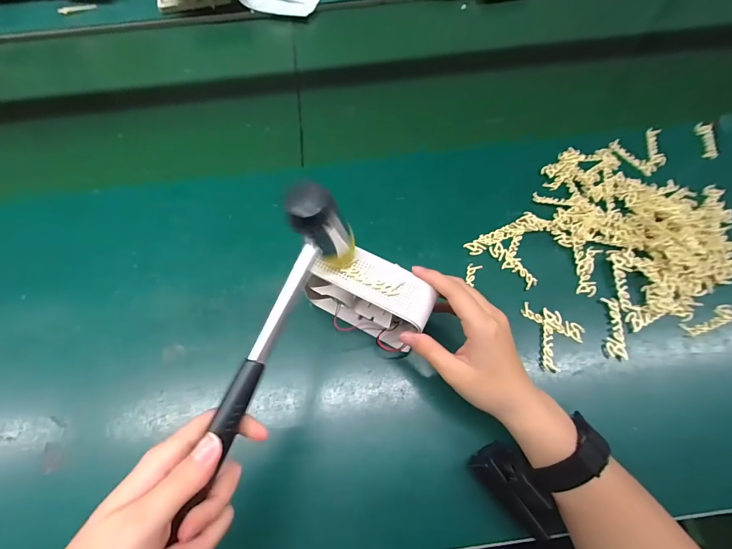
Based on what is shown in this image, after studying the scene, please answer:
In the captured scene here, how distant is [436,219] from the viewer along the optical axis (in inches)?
16.87

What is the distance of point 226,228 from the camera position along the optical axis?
0.423 m

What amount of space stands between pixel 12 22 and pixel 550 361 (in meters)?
1.060

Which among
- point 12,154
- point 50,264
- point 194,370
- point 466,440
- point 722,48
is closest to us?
point 466,440

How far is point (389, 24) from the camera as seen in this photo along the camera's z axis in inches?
24.47

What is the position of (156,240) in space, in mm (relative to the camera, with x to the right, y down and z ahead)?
(-259, -41, 412)

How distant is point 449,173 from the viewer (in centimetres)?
45.9

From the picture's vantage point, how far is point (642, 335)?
0.360m

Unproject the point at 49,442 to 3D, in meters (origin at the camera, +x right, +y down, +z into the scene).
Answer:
(-0.308, 0.164, 0.319)

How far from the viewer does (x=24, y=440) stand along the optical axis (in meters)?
0.319

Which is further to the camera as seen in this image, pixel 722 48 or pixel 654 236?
pixel 722 48

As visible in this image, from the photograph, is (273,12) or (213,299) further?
(273,12)

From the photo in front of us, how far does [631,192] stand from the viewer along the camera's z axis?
0.426 meters

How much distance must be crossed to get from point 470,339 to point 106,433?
0.358 m

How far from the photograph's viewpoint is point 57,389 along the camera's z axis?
0.340 meters

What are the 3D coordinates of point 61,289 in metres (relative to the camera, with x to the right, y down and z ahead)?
(-0.356, 0.018, 0.387)

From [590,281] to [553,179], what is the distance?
0.144 meters

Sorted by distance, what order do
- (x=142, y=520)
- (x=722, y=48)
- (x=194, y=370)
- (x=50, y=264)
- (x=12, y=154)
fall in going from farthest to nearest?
(x=722, y=48) > (x=12, y=154) > (x=50, y=264) > (x=194, y=370) > (x=142, y=520)

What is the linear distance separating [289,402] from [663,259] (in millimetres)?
432

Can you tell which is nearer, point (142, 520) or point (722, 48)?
point (142, 520)

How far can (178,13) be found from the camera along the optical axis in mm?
645

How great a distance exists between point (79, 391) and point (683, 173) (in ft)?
2.451

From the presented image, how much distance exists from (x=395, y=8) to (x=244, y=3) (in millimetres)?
281
